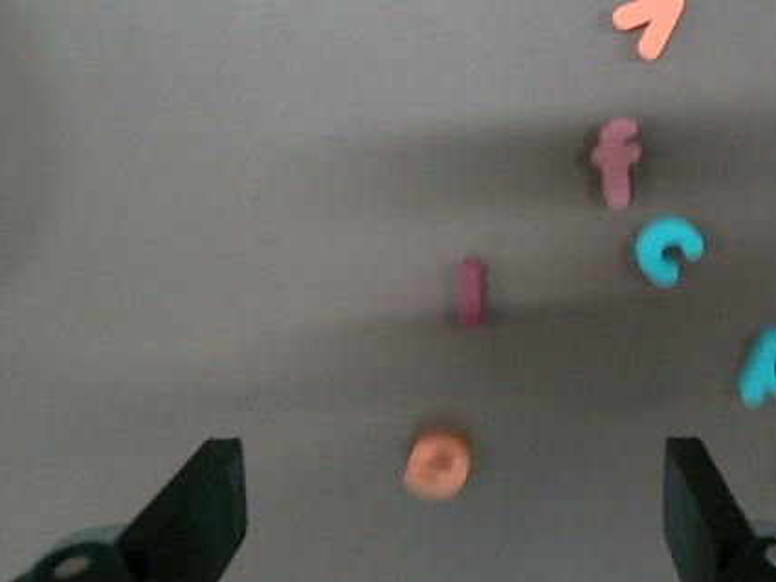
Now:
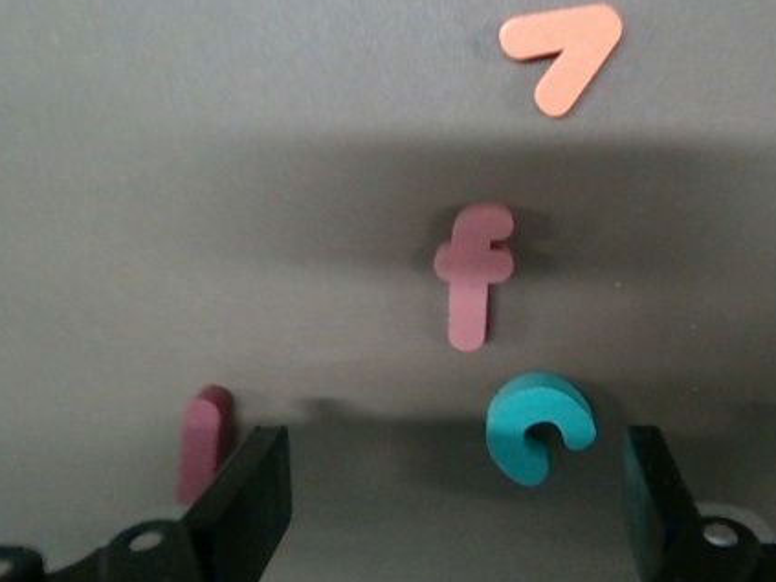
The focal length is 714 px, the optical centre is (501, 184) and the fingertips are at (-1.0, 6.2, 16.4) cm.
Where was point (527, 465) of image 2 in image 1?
[665, 273]
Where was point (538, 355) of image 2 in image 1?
[662, 207]
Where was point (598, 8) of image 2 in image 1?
out of view
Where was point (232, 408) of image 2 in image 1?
[485, 269]
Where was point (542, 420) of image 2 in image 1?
[671, 244]
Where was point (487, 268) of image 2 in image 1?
[625, 157]
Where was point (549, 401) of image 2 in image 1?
[674, 231]
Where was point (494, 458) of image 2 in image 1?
[644, 272]
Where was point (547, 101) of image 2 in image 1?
[645, 52]
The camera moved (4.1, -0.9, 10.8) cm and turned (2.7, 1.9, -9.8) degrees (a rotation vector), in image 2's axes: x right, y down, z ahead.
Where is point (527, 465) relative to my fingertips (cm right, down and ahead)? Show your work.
Match in image 1: (665, 273)
Lens distortion: small
With the camera's turn undone = (665, 273) rotated by (-2.7, -1.9, 9.8) degrees = (621, 331)
Shift in y = 331 - 465 = -134 px
Pixels from centre = 331 - 184 = 147 px
Depth = (focal length × move down - pixels from centre × move ahead) / shift = (714 × (-0.9) - 147 × 10.8) / (-134) = (-642.6 - 1587.6) / (-134) = -2230.2 / (-134) = 16.6 cm
Right of the camera = (x - centre x) × depth / focal length = (527 - 501) × 16.6 / 714 = 0.6 cm
Down from the camera = (y - centre y) × depth / focal length = (465 - 184) × 16.6 / 714 = 6.5 cm
Offset = (right, down, depth) - fingertips = (0.6, 6.5, 16.6) - (-1.0, 6.2, 16.4) = (1.6, 0.3, 0.2) cm
If I closed now, would that point be between the fingertips? yes
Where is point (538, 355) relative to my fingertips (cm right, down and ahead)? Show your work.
Match in image 1: (662, 207)
Lens distortion: small
With the camera's turn undone = (662, 207) rotated by (-2.7, -1.9, 9.8) degrees = (629, 265)
Shift in x = 629 - 538 = 91 px
Pixels from centre = 629 - 501 = 128 px
Depth = (focal length × move right - pixels from centre × move ahead) / shift = (714 × 4.1 - 128 × 10.8) / 91 = (2927.4 - 1382.4) / 91 = 1545 / 91 = 17.0 cm
Right of the camera = (x - centre x) × depth / focal length = (538 - 501) × 17.0 / 714 = 0.9 cm
Down from the camera = (y - centre y) × depth / focal length = (355 - 184) × 17.0 / 714 = 4.1 cm
Offset = (right, down, depth) - fingertips = (0.9, 4.1, 17.0) - (-1.0, 6.2, 16.4) = (1.9, -2.1, 0.6) cm
If I closed now, would that point be between the fingertips? no
